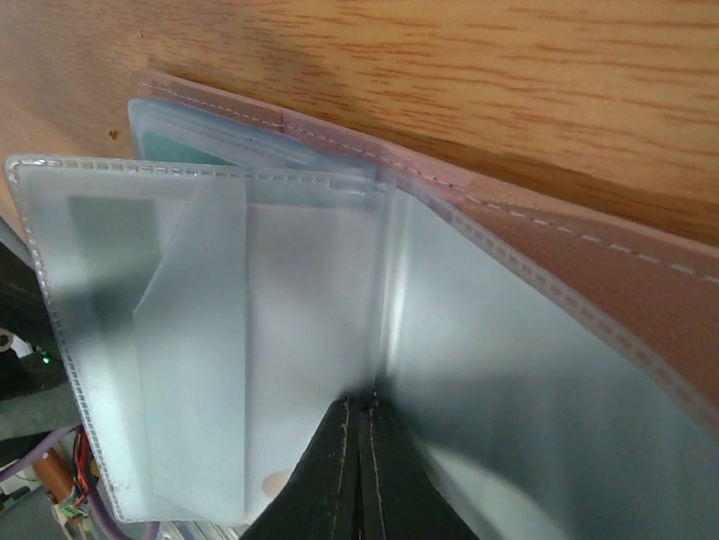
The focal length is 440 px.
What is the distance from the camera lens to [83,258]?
6.9 centimetres

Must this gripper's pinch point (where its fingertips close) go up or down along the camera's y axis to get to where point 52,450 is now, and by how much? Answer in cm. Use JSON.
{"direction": "down", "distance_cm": 19.4}

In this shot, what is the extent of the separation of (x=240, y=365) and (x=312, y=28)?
6.1 centimetres

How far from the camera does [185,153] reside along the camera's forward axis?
9.3cm

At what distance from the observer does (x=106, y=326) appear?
0.077 meters

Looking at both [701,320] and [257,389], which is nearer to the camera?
[701,320]

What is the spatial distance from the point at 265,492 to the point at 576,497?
6.7 centimetres

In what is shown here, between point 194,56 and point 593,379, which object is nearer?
point 593,379

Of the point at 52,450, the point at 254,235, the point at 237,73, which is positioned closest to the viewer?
the point at 254,235

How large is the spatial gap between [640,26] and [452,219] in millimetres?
30

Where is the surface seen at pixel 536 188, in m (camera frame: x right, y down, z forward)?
(0.024, -0.010, 0.058)

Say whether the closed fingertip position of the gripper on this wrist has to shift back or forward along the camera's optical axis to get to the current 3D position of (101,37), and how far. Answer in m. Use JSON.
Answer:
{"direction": "forward", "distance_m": 0.037}

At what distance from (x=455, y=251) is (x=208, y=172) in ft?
0.123

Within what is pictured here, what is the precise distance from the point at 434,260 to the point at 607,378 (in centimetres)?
2.8

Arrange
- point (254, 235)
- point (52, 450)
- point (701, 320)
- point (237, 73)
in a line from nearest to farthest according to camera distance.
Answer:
point (701, 320) < point (254, 235) < point (237, 73) < point (52, 450)

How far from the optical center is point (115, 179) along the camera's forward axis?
0.207 ft

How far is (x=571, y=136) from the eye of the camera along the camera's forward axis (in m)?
0.053

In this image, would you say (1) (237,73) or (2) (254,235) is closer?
(2) (254,235)

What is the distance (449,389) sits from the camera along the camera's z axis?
0.075 metres

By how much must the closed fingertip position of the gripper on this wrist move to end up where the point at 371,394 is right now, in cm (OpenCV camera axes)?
(0.2, -0.9, -0.8)

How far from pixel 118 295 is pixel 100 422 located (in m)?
0.034

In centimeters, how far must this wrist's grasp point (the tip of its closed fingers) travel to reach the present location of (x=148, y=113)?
8.4

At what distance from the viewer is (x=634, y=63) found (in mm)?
47

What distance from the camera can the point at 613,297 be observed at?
0.175ft

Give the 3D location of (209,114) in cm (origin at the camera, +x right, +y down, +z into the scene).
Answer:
(-3.4, -3.5, 10.1)

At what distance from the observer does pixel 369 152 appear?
0.072m

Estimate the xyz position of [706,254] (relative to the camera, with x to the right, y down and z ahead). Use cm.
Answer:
(3.8, -0.1, 4.7)
